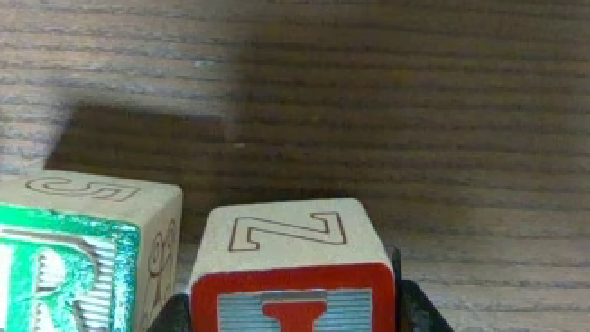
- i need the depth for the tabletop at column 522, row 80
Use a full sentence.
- Along the camera's viewing axis, the tabletop at column 522, row 80 is 114 mm out.
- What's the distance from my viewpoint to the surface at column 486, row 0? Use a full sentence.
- The surface at column 486, row 0 lies at roughly 112 mm from the camera.
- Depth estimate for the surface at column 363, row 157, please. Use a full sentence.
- The distance between the lens and the surface at column 363, row 157 is 117 mm.
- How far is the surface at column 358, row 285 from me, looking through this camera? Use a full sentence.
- The distance from the camera to the surface at column 358, row 285 is 87 mm.
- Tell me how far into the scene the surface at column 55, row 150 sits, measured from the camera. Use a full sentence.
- The camera depth at the surface at column 55, row 150 is 118 mm.
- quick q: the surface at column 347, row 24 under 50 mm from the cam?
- No.
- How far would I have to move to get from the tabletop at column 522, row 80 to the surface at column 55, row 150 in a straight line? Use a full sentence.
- The distance of the tabletop at column 522, row 80 from the surface at column 55, row 150 is about 94 mm.
